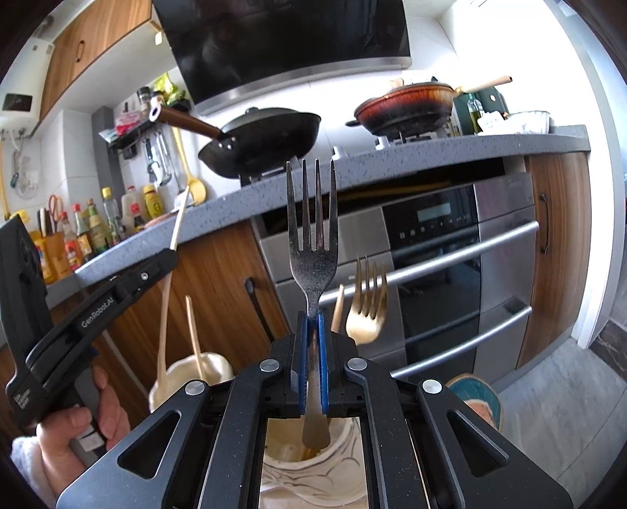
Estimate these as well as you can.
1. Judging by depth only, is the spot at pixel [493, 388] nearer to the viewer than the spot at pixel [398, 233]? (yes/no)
no
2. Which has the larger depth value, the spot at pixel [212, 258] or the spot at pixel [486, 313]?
the spot at pixel [486, 313]
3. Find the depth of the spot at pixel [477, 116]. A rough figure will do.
61 centimetres
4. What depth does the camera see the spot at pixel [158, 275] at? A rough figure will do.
16 centimetres
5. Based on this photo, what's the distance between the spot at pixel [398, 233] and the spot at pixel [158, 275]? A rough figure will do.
34 centimetres
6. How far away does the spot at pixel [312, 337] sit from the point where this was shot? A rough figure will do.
12 centimetres
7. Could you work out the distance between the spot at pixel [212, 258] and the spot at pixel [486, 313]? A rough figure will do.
57 centimetres
